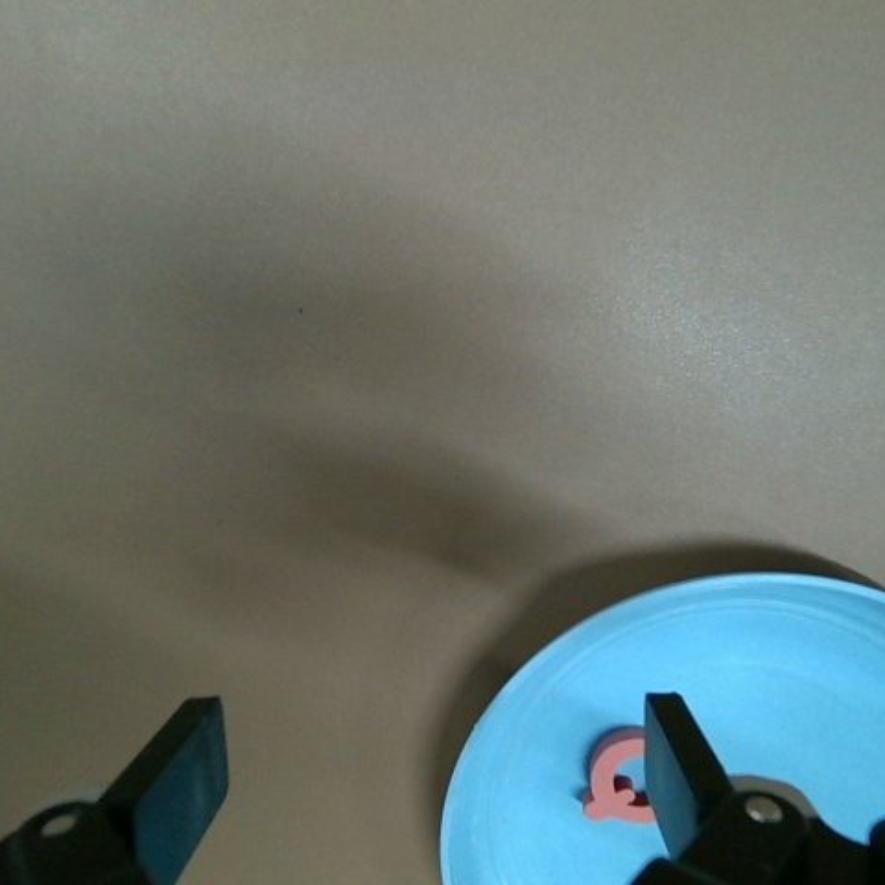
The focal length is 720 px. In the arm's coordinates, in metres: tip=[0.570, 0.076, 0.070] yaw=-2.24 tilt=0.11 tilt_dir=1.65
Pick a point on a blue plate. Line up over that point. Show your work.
Blue plate: pixel (812, 684)
Where the gripper would land: (465, 586)
Error right in the image: about 0.111 m
Error up in the image: about -0.031 m
Image right, in the arm's axes = (cos(yaw), sin(yaw)) = (cos(-2.24), sin(-2.24)) = (-0.620, -0.784)
Image up, in the arm's axes = (-sin(yaw), cos(yaw)) = (0.784, -0.620)
Move = error right * image right + error up * image up = 0.111 * (-0.620, -0.784) + (-0.031) * (0.784, -0.620) = (-0.093, -0.068) m
Goal = tip + move = (0.570, 0.076) + (-0.093, -0.068) = (0.477, 0.008) m
Distance to move = sqrt((-0.093)^2 + (-0.068)^2) = 0.115 m
Lined up before moving (within 0.02 m)? 0.115 >= 0.02, so no
